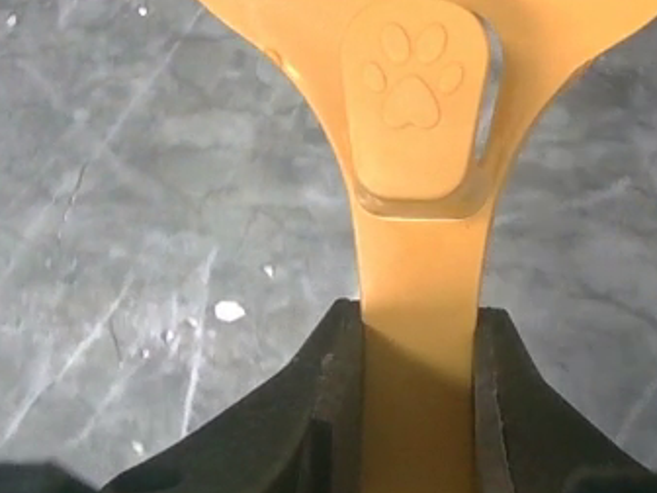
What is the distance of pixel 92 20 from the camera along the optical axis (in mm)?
234

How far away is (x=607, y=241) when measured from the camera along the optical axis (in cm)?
20.8

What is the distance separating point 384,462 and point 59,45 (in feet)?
0.525

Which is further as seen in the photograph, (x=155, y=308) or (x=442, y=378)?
(x=155, y=308)

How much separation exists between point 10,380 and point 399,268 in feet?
0.550

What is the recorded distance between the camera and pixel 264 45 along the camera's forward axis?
11.5 centimetres

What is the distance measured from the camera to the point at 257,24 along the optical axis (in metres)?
0.115

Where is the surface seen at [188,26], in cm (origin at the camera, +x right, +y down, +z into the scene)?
(-3.6, -5.8, 22.8)

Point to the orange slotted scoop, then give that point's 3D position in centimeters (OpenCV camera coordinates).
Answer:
[417,92], at (1.1, -1.9, 10.3)

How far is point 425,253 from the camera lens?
0.372ft

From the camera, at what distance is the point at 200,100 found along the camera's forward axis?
22.9 cm

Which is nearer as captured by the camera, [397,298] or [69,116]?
[397,298]

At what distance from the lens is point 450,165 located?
0.105m

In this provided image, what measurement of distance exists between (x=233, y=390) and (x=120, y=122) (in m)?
0.077

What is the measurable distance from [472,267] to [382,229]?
13 millimetres

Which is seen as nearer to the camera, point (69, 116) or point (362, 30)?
point (362, 30)

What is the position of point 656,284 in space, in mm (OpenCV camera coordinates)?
(83, 10, 206)

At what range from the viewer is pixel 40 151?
0.241 metres
